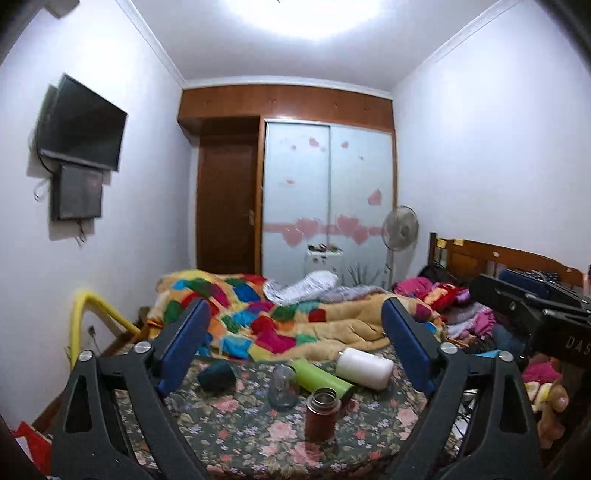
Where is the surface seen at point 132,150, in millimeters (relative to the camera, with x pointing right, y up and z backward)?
(-1303, 711, -1394)

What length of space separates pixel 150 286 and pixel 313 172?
2.002m

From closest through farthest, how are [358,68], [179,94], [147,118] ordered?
[147,118]
[358,68]
[179,94]

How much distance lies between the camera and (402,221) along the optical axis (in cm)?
192.6

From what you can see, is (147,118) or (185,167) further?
(185,167)

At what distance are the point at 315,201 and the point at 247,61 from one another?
66.25 inches

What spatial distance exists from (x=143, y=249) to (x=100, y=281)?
0.656 metres

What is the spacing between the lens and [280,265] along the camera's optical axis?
2.430m

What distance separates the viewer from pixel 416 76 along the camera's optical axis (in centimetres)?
163.6

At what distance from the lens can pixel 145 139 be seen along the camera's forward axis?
61.27 inches

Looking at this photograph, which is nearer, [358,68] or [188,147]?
[358,68]

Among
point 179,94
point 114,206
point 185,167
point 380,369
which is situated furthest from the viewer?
point 185,167

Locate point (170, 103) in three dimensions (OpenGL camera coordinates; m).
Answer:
(-1.336, 1.446, -1.855)

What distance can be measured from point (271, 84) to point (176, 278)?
2.257 m

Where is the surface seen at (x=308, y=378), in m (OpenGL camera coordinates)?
(0.030, -0.316, -0.457)

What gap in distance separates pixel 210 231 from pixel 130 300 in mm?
1597

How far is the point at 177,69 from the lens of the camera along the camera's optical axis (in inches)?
66.52

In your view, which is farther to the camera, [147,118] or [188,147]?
[188,147]

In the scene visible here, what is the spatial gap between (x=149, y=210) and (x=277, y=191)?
51.26 inches

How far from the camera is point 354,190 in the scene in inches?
94.20

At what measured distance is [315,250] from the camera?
85.75 inches

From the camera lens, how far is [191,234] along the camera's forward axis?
9.476 ft

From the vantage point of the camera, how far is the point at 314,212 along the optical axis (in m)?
2.399
